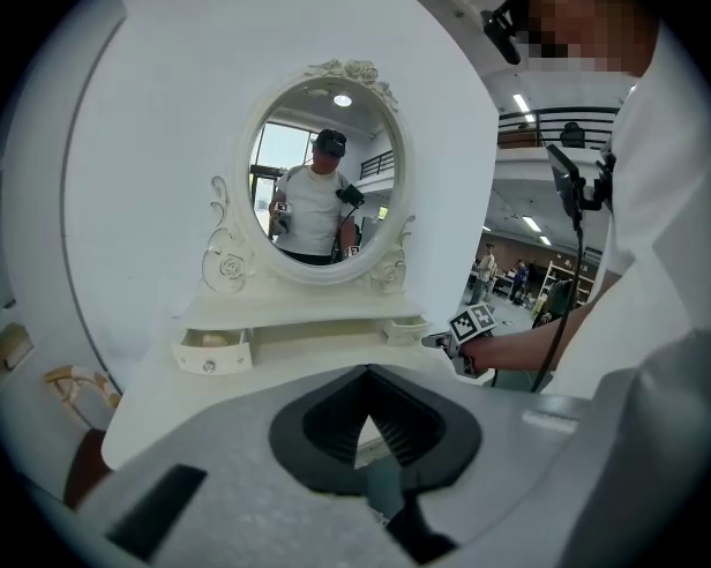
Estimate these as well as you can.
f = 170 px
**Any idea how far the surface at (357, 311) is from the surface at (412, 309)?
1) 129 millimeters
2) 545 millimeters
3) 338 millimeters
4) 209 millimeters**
4) 209 millimeters

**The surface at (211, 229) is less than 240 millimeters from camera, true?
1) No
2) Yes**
1) No

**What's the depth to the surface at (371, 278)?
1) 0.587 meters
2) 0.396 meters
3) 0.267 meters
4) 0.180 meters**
1) 0.587 meters

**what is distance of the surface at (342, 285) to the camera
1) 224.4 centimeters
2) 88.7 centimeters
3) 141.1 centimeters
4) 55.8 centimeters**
4) 55.8 centimeters

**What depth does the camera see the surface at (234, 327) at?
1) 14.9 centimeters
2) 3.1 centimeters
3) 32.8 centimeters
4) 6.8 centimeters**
3) 32.8 centimeters

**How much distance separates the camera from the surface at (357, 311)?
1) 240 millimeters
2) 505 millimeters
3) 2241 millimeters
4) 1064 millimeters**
2) 505 millimeters

